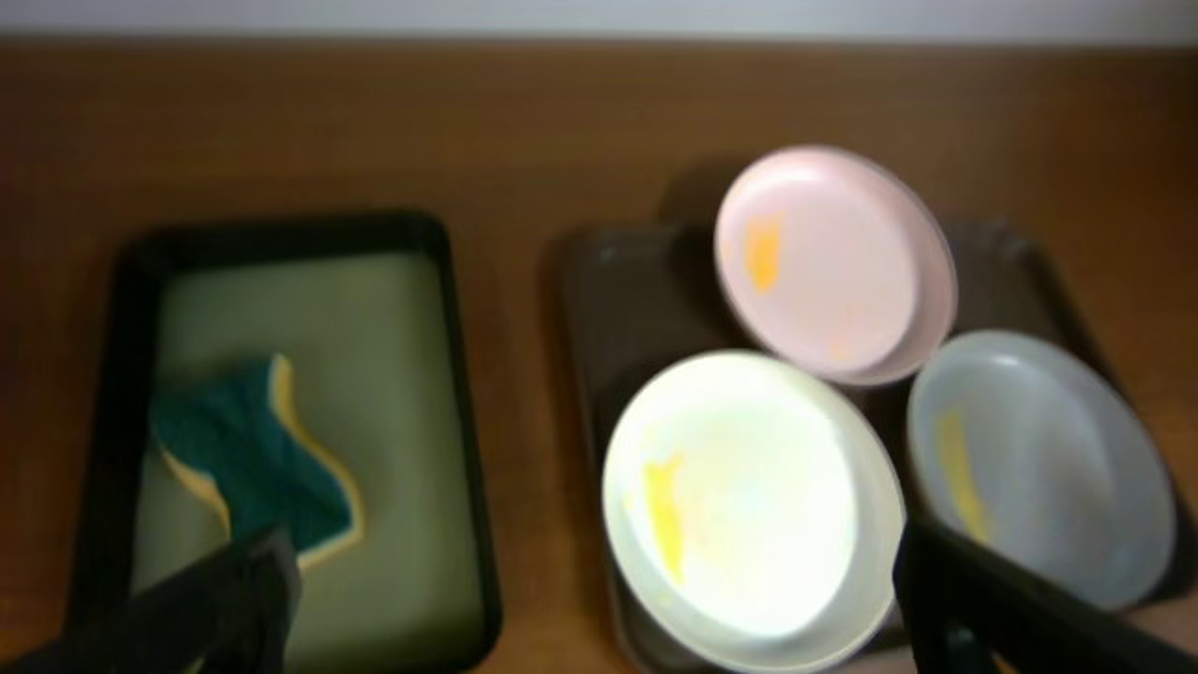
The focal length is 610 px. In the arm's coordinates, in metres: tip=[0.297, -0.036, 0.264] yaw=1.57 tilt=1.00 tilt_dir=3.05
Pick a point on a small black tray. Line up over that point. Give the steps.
Small black tray: pixel (468, 467)
Where the gripper would land: (524, 658)
Gap right in the picture: about -0.040 m
Gap up in the picture: about 0.100 m
Picture right, in the arm's axes = (cos(yaw), sin(yaw)) = (cos(1.57), sin(1.57)) = (0.001, 1.000)
Picture up, in the arm's axes = (-sin(yaw), cos(yaw)) = (-1.000, 0.001)
Move = gap right * picture right + gap up * picture up = -0.040 * (0.001, 1.000) + 0.100 * (-1.000, 0.001) = (-0.100, -0.040) m
New position = tip + move = (0.297, -0.036) + (-0.100, -0.040) = (0.197, -0.076) m
Distance to move = sqrt((-0.100)^2 + (-0.040)^2) = 0.108 m
Lined up before moving (within 0.02 m)? 0.108 >= 0.02, so no
